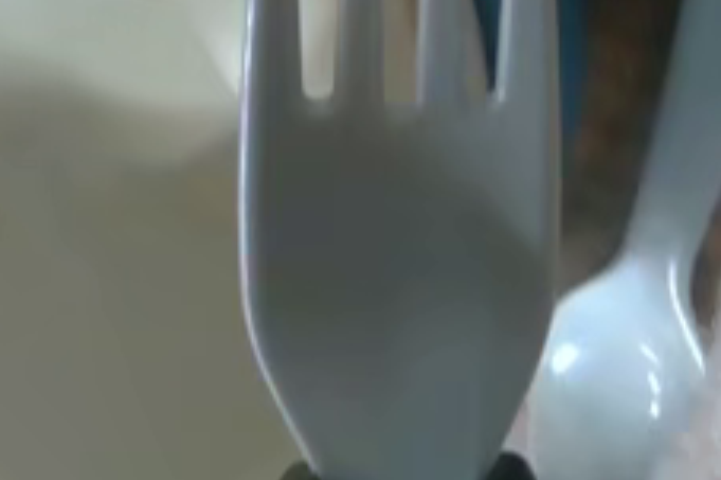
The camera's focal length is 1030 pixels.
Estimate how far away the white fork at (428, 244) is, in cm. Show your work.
Actual size: about 2.6 cm
Opposite edges: (242, 244), (557, 244)
Apparent size = 557 - 242 = 315 px
Depth = focal length * actual size / apparent size = 1030 * 2.6 / 315 = 8.5 cm
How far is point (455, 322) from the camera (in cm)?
8.5
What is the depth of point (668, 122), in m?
0.18
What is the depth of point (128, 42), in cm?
21.3
